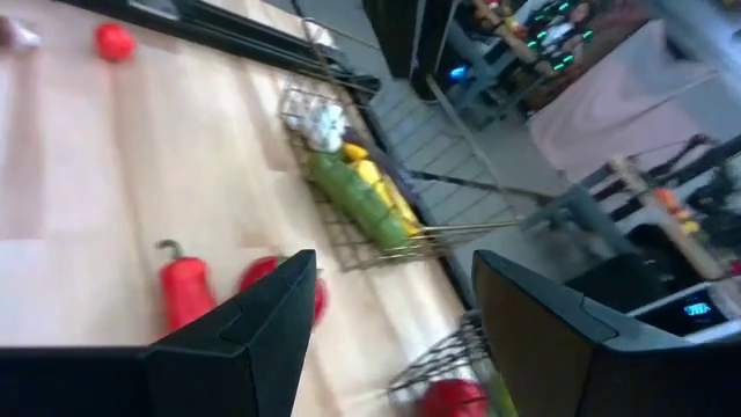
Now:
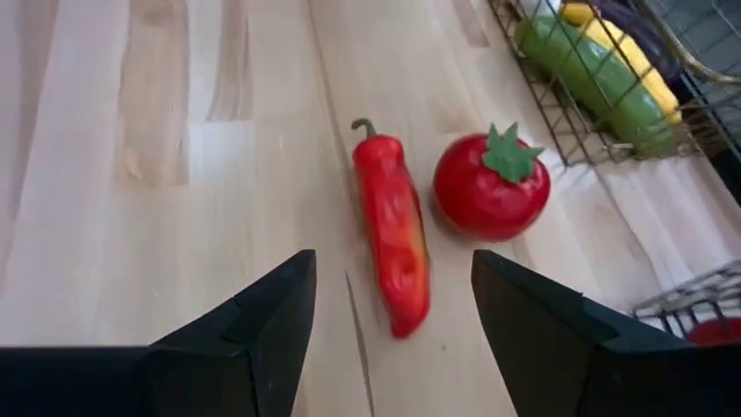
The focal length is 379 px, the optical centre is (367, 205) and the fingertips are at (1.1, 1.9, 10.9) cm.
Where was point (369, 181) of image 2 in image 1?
[174, 298]
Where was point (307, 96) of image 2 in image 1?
[110, 212]
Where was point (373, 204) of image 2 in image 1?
[176, 321]
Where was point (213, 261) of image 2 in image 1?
out of view
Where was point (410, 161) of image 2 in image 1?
[213, 274]
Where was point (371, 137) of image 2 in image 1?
[177, 258]
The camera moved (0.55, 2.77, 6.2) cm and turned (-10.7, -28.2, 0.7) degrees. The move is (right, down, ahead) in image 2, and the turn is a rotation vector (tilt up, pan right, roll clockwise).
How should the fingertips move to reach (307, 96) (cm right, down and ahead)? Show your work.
Same point in image 1: (110, 212)
Lens distortion: small
Without the rotation = (110, 212) rotated by (10.7, 28.2, -0.7) degrees = (326, 146)
Parallax in y = 146 - 96 = 50 px
Pixels from centre = 146 - 205 = -59 px
Depth = (focal length · move down - pixels from centre · move ahead) / parallax = (379 · 2.77 - (-59) · 6.2) / 50 = (1049.83 - (-365.8)) / 50 = 1415.63 / 50 = 28.3 cm
Right of the camera = (x - centre x) · depth / focal length = (307 - 367) · 28.3 / 379 = -4.5 cm
Down from the camera = (y - centre y) · depth / focal length = (96 - 205) · 28.3 / 379 = -8.1 cm
From the fingertips = (right, down, depth) - fingertips = (-4.5, -8.1, 28.3) - (1.1, 1.9, 10.9) = (-5.6, -10.0, 17.4) cm
Between the fingers? no
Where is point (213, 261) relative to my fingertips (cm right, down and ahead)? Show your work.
Same point in image 1: out of view, so can't triangulate
Depth by eye ≈ 21.6 cm
Right of the camera = (x - centre x) · depth / focal length = (213 - 367) · 21.6 / 379 = -8.8 cm
Down from the camera = (y - centre y) · depth / focal length = (261 - 205) · 21.6 / 379 = 3.2 cm
From the fingertips = (right, down, depth) - fingertips = (-8.8, 3.2, 21.6) - (1.1, 1.9, 10.9) = (-9.9, 1.3, 10.7) cm
Between the fingers? no
